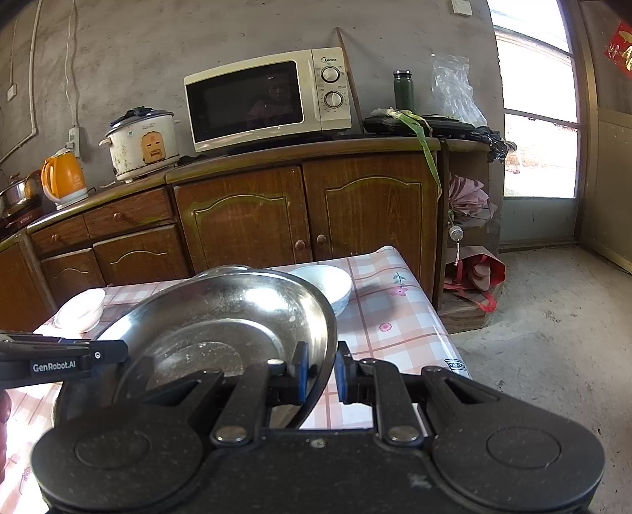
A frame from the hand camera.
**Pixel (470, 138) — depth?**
Pixel (470, 138) sits about 73.1 centimeters away.

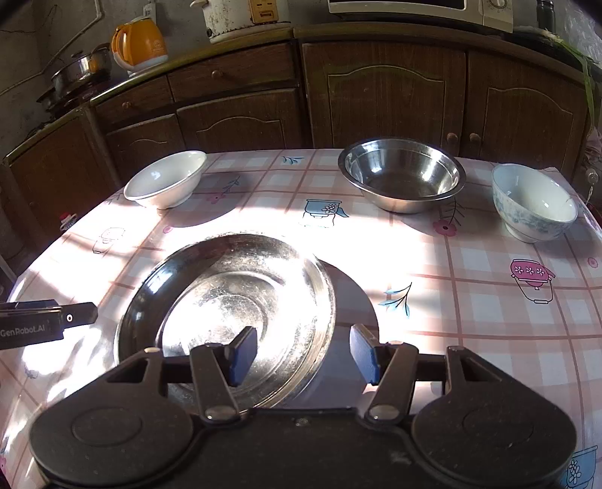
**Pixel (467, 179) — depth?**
Pixel (467, 179) sits about 37.8 centimeters away.

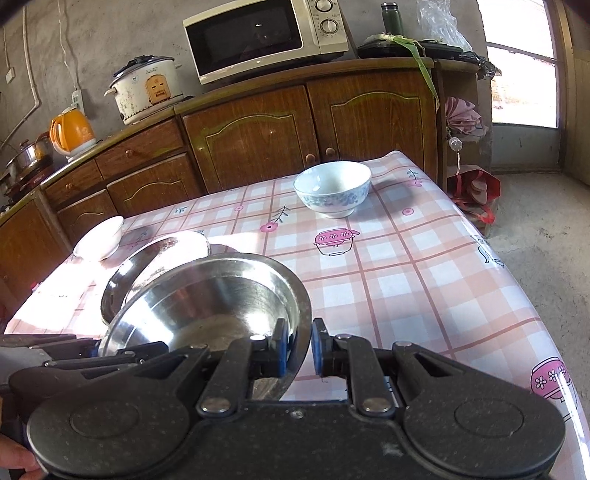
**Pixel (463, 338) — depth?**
Pixel (463, 338) sits about 22.7 centimeters away.

